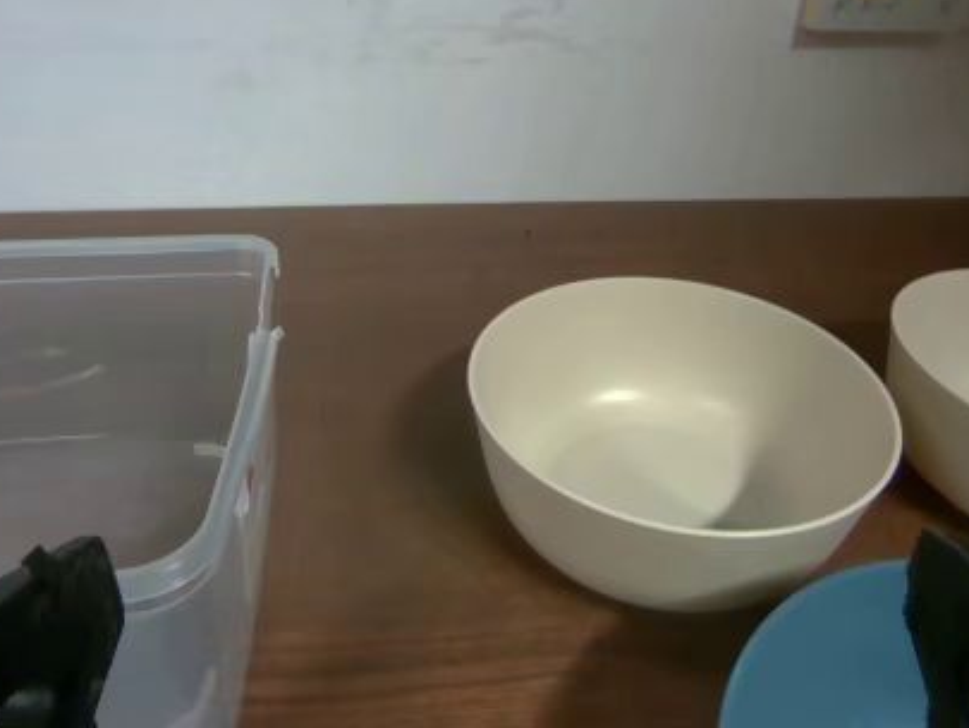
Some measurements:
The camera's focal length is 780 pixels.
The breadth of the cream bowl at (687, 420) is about 14.9 centimeters.
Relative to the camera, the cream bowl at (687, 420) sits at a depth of 38.7 centimeters.
